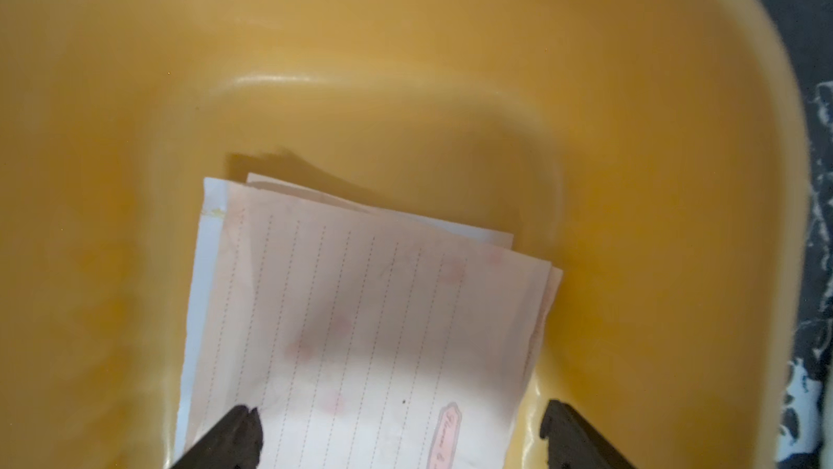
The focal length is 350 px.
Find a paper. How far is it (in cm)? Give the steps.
Pixel: (374, 320)
Edge pixels: (201, 338), (511, 425)
Size in the image = √((511 - 201)² + (425 - 338)²) = 322 px
Physical size ≈ 10.6 cm
Distance = focal length × physical size / size in the image = 350 × 10.6 / 322 = 11.5 cm
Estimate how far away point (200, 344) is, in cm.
11.1
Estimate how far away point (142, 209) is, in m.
0.10
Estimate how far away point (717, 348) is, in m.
0.07
